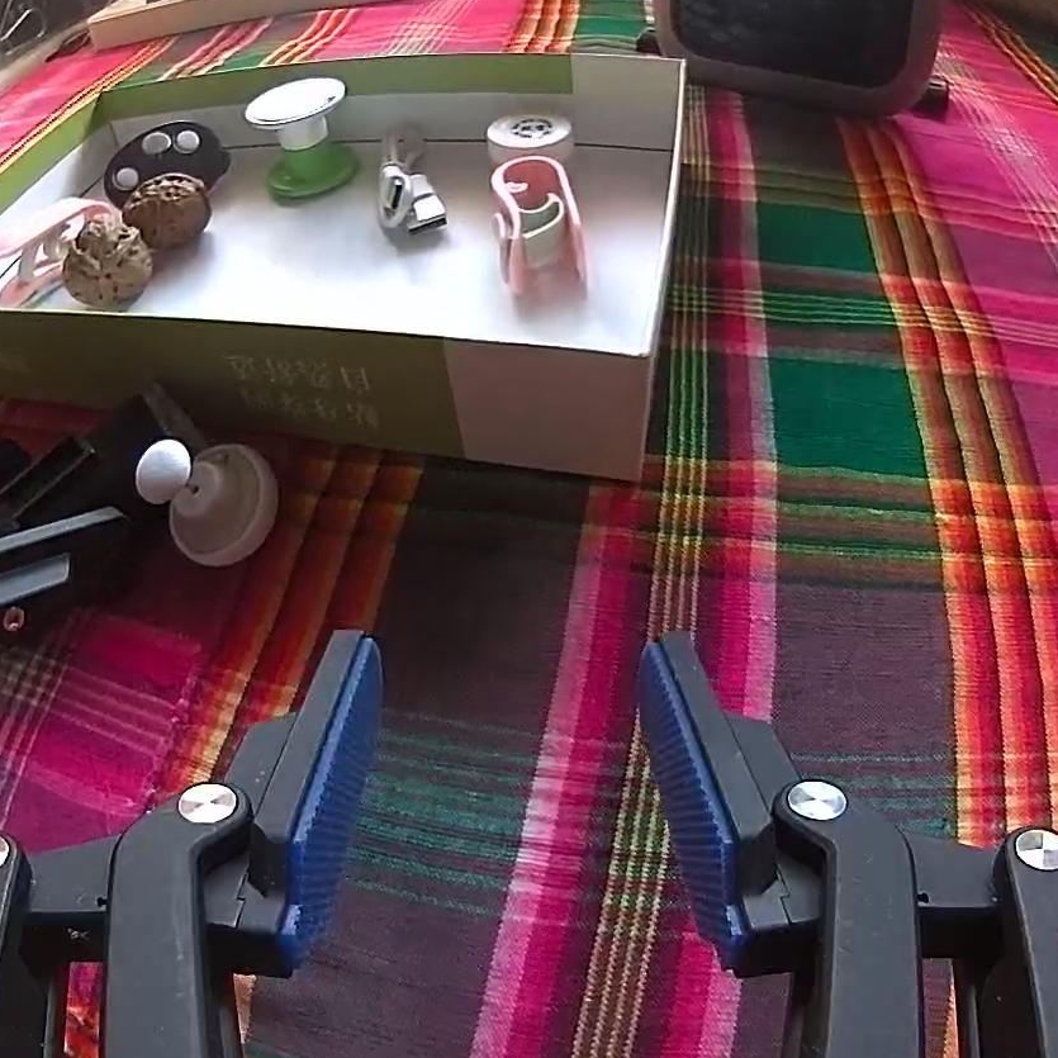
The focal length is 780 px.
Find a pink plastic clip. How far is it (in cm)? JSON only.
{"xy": [540, 227], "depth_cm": 20.8}
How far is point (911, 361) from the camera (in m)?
0.179
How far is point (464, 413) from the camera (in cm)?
15.6
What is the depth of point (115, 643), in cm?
14.7
